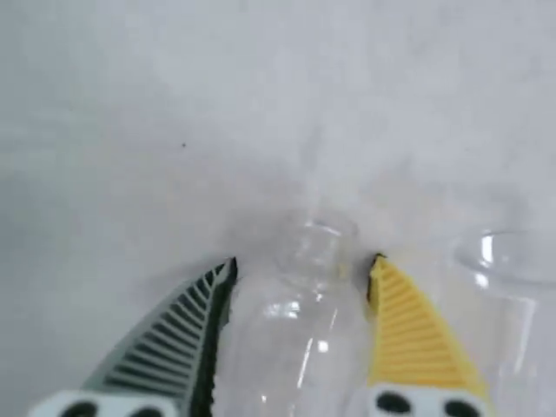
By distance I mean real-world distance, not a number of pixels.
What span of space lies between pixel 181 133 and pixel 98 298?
65 millimetres

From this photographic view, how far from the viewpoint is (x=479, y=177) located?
0.11 metres

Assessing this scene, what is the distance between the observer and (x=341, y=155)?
11.2 centimetres

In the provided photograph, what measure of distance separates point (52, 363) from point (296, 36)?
139 millimetres

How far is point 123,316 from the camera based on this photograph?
0.443 ft

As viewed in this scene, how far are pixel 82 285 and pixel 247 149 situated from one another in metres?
0.07

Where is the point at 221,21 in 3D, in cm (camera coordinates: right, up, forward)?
(-1.5, 4.9, 10.2)

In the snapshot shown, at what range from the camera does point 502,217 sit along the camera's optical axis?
0.12 metres

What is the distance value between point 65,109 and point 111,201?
29 millimetres

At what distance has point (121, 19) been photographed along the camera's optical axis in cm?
10.3

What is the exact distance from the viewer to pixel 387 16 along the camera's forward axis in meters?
0.10

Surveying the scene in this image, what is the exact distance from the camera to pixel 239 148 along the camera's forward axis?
0.372ft

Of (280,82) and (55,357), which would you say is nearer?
(280,82)

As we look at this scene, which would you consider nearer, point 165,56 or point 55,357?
point 165,56

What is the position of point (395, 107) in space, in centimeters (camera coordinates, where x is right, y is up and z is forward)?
(3.2, 2.8, 10.7)

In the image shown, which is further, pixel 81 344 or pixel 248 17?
pixel 81 344

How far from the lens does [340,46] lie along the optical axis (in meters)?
0.10

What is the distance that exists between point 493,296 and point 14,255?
15.5 centimetres

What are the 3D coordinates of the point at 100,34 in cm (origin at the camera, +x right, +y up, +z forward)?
(-4.7, 4.7, 10.5)

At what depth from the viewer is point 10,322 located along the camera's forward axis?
0.14 metres
